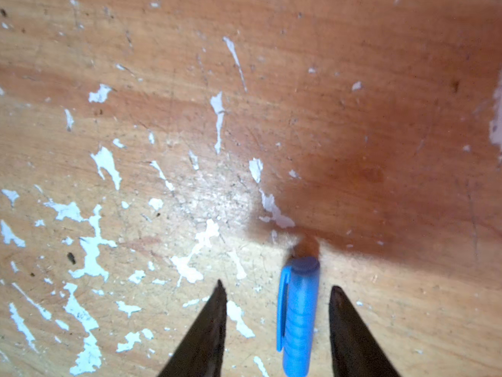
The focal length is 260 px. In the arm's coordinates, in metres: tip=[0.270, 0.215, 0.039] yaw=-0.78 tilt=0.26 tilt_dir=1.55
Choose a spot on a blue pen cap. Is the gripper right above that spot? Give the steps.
Blue pen cap: at (300, 273)
Where the gripper would land: (283, 260)
Gap right in the image ~ 0.007 m
Gap up in the image ~ 0.001 m
Image right, in the arm's axes = (cos(yaw), sin(yaw)) = (cos(-0.78), sin(-0.78)) = (0.711, -0.703)
Image up, in the arm's axes = (-sin(yaw), cos(yaw)) = (0.703, 0.711)
Move = gap right * image right + gap up * image up = 0.007 * (0.711, -0.703) + 0.001 * (0.703, 0.711) = (0.006, -0.004) m
Goal = tip + move = (0.270, 0.215) + (0.006, -0.004) = (0.276, 0.211) m
Length of the move = sqrt(0.006**2 + (-0.004)**2) = 0.007 m
Lined up (within 0.02 m)? 0.007 < 0.02, so yes
